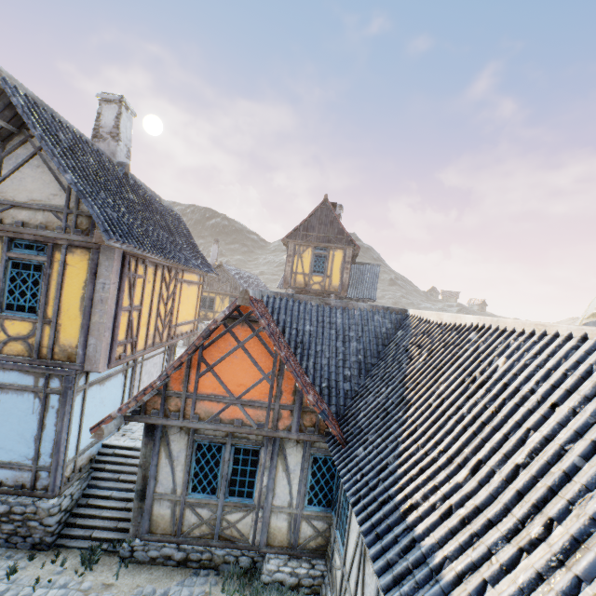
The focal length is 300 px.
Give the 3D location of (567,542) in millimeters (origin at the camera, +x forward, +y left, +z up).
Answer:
(2355, -2131, -1932)

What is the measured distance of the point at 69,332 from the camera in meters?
7.02

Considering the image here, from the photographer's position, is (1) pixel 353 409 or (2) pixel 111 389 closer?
(1) pixel 353 409

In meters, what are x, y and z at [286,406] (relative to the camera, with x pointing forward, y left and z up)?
(6.43, 0.25, -2.34)

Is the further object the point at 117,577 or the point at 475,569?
the point at 117,577

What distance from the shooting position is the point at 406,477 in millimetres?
4039

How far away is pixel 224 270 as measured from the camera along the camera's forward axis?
29.7 metres

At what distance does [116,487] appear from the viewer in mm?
7836

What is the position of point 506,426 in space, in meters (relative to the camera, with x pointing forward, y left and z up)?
(3.60, -2.51, -1.55)

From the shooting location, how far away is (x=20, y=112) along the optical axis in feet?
19.3

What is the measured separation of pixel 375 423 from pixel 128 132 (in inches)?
485

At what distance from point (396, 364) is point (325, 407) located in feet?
6.51

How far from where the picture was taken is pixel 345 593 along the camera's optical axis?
536cm

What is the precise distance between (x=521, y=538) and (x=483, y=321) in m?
3.78

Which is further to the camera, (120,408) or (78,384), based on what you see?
(78,384)

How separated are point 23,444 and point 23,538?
1999mm

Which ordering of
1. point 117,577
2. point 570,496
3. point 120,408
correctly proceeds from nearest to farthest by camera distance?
1. point 570,496
2. point 120,408
3. point 117,577

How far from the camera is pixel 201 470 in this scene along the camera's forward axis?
6906 millimetres

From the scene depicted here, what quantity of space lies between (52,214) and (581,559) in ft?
32.7

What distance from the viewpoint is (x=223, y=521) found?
6.93 m

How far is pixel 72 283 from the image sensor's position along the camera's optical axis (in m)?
7.02

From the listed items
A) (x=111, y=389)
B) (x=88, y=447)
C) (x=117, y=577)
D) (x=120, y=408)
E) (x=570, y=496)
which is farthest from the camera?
(x=111, y=389)

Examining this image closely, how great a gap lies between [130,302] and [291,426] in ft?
17.5
